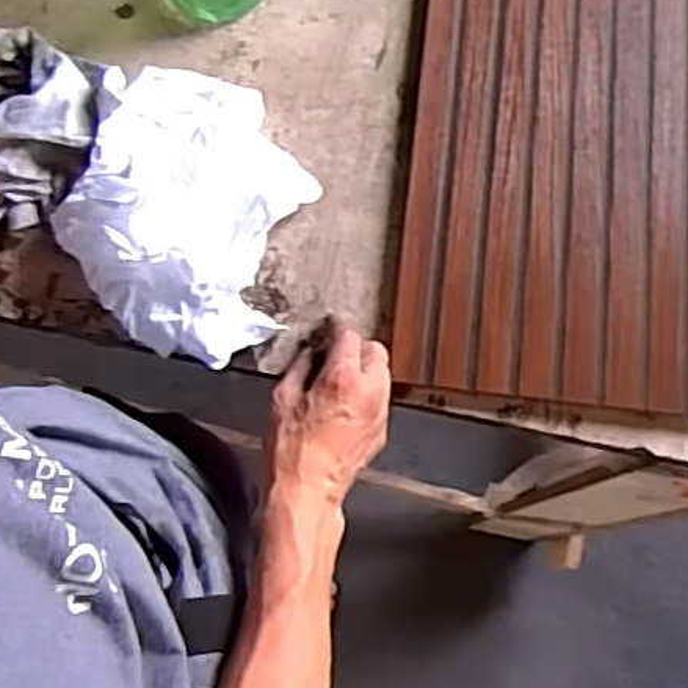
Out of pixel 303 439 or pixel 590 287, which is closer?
pixel 303 439

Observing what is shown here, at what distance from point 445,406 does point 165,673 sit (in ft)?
0.98

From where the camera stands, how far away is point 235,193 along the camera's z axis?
0.66 m

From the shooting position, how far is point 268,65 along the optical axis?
0.73 m

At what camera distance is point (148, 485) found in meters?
0.57

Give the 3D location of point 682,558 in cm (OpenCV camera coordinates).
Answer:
(55.1, 34.9, 142.9)

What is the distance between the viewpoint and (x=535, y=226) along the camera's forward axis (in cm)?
67.8

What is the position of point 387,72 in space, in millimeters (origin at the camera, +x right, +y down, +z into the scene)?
(37, -228, 726)

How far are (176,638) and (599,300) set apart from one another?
0.40m

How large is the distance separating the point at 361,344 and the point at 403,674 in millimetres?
980

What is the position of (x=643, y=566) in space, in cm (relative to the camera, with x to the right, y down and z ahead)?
(48.9, 36.3, 143.6)

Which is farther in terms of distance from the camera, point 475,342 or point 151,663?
point 475,342

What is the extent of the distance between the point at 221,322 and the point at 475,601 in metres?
0.88

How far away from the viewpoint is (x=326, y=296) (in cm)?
68.2

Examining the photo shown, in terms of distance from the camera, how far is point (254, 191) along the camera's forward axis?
2.157 feet

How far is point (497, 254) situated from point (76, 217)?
31.8 centimetres

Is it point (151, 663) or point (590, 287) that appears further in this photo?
point (590, 287)

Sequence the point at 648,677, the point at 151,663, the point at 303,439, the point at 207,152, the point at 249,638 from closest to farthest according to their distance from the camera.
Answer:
the point at 151,663 → the point at 249,638 → the point at 303,439 → the point at 207,152 → the point at 648,677

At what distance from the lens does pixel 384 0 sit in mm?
746

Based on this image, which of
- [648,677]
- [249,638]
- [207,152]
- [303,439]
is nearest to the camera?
[249,638]

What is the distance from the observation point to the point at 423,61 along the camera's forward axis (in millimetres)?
724

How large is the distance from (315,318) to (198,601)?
0.23m

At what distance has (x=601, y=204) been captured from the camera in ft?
2.24
